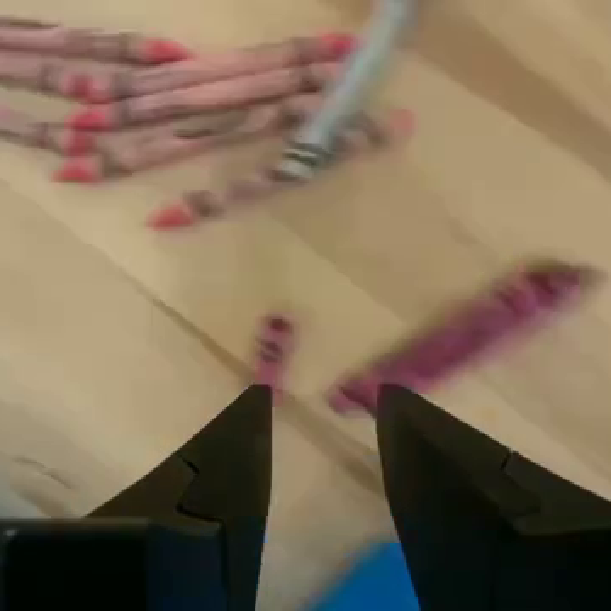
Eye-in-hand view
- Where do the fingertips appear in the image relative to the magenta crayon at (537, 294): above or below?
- below
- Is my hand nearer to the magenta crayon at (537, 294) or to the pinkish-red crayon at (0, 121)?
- the magenta crayon
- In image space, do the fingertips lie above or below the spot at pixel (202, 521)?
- above
